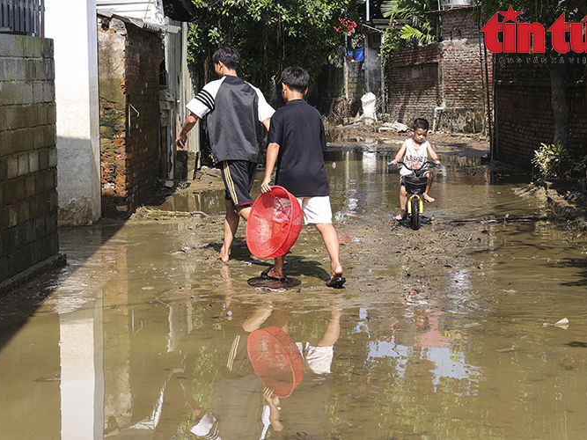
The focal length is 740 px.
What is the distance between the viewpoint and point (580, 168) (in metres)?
13.1

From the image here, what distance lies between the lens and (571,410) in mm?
3759

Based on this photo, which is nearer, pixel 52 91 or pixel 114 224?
pixel 52 91

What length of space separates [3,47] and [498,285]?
4.60 metres

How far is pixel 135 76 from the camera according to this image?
10.2 meters

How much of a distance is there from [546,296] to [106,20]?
258 inches

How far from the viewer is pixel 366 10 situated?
36.8 m

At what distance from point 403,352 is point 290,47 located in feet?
42.8

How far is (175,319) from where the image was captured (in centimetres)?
543

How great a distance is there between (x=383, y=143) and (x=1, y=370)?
20869 millimetres

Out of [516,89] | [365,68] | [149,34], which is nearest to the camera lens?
[149,34]

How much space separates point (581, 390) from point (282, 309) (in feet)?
7.84

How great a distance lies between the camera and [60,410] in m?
3.88

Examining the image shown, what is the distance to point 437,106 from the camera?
29.7m

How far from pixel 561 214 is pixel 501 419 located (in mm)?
7090

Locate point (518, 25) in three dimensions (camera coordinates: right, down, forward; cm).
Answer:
(475, -409, 1552)

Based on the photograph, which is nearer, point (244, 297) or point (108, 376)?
point (108, 376)

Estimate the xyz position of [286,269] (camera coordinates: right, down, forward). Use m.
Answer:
(-0.07, 0.48, 7.13)

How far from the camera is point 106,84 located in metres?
9.59

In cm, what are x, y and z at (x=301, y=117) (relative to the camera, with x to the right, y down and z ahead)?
(7, -88, 632)

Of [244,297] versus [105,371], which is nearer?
[105,371]

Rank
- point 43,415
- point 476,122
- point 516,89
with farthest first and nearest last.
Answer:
point 476,122
point 516,89
point 43,415

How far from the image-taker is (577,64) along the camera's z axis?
13219mm
